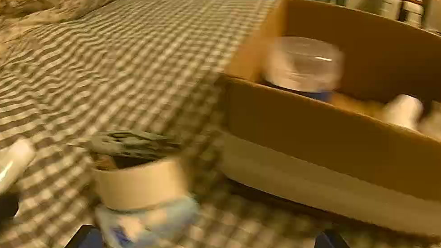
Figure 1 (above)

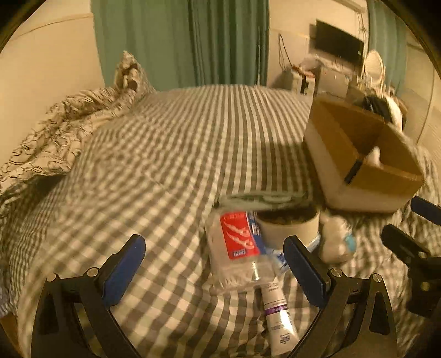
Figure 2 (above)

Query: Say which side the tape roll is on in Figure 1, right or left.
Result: left
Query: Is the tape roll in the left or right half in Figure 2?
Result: right
